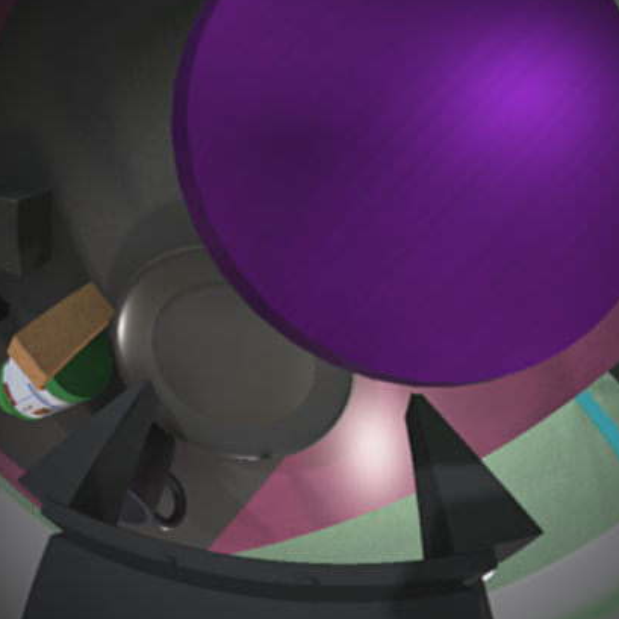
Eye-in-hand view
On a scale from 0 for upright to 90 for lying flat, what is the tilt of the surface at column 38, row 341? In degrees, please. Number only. 0
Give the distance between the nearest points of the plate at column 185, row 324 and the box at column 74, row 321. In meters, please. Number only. 0.005
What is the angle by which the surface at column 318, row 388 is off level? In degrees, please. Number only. 22
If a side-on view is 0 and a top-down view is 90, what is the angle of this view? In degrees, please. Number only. 65
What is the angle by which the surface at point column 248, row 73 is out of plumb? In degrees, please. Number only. 90
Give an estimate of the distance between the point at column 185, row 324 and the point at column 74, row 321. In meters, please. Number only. 0.061
